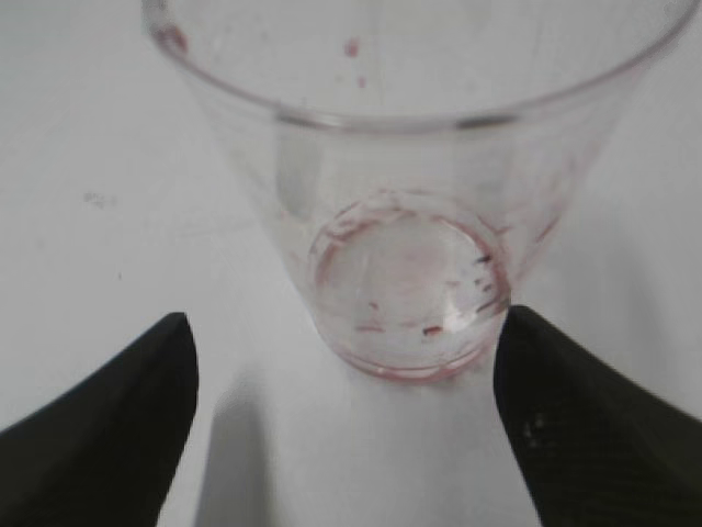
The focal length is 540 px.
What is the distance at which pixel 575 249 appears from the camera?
15.0 centimetres

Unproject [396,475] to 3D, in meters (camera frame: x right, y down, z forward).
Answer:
(0.010, 0.051, 0.120)

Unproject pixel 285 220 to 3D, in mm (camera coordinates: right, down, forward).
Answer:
(-21, -7, 164)

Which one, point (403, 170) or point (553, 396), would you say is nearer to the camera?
point (553, 396)

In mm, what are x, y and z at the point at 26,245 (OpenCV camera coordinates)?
(-100, 1, 166)

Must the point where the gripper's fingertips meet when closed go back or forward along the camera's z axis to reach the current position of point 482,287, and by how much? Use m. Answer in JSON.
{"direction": "forward", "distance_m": 0.024}

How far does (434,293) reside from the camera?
14.5 centimetres

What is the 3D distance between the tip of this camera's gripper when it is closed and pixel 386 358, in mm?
18

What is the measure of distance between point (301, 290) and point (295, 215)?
2.7 centimetres

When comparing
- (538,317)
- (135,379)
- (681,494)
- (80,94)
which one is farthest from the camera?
(80,94)

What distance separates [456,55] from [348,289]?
0.350 ft

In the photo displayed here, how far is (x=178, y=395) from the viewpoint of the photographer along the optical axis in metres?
0.107

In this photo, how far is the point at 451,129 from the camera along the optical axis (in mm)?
180

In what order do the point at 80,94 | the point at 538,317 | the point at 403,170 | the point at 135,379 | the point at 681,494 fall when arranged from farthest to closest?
the point at 80,94, the point at 403,170, the point at 538,317, the point at 135,379, the point at 681,494

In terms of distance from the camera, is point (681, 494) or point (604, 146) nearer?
point (681, 494)

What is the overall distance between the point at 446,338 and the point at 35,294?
0.117 meters

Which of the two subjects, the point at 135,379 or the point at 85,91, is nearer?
the point at 135,379

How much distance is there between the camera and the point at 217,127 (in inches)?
7.48

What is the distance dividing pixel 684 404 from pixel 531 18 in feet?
0.498

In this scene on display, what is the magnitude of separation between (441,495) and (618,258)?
0.259 ft

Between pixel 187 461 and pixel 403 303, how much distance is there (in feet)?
0.213

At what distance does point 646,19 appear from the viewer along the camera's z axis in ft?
0.673

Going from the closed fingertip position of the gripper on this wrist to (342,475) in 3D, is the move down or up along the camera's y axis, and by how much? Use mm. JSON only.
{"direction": "down", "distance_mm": 26}

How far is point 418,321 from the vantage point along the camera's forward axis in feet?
0.462

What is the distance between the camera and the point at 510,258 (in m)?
0.150

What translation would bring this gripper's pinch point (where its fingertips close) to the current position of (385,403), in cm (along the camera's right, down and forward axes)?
(0.9, 1.3, 0.8)

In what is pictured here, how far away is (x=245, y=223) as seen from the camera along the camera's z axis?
6.48 inches
